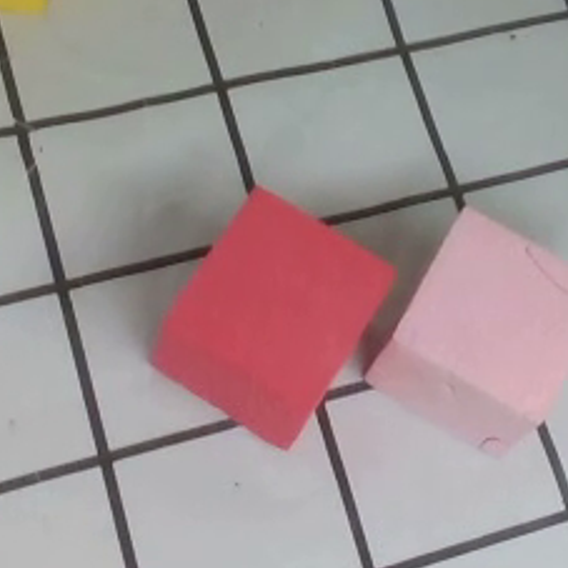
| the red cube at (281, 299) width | 4 cm |
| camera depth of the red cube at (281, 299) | 31 cm |
